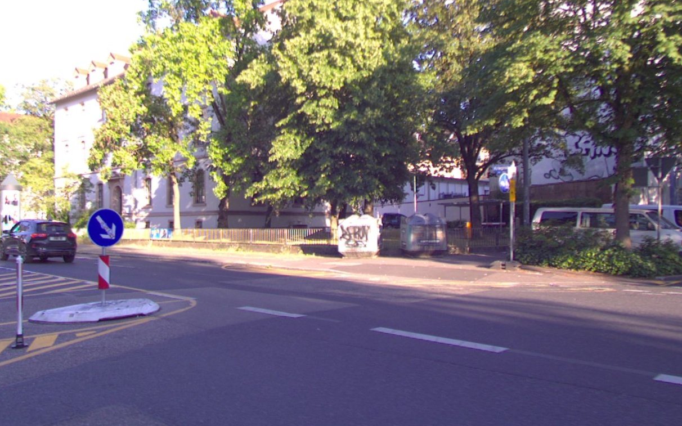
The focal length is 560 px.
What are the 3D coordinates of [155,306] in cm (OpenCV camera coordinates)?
(-351, 171, 1039)

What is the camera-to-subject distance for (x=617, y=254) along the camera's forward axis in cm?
1647

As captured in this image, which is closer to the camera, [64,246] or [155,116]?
[64,246]

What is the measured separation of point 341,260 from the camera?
2334cm

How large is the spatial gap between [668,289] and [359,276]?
828 cm

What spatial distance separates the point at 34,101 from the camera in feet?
196

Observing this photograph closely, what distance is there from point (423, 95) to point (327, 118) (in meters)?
5.05

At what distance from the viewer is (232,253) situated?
2768 cm

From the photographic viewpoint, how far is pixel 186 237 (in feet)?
125

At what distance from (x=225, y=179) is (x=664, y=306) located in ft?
84.4

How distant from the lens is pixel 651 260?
16.5m

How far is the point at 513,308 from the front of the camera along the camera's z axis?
1078 cm

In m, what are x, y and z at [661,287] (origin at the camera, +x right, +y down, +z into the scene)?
(8.23, 1.86, 15.21)

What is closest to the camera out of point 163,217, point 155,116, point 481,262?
point 481,262

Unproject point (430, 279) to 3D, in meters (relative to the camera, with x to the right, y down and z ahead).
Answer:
(2.62, 1.91, 16.95)

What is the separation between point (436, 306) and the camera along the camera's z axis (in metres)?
10.9

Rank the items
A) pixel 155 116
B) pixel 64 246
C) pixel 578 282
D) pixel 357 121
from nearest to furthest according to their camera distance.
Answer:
pixel 578 282 → pixel 64 246 → pixel 357 121 → pixel 155 116

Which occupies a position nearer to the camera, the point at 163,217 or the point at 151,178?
the point at 151,178

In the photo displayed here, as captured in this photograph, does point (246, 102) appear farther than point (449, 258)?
Yes

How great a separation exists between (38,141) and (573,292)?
56.1 metres

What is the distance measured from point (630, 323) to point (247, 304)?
6457 mm

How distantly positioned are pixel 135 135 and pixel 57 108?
2584 cm

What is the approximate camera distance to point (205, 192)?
43231mm
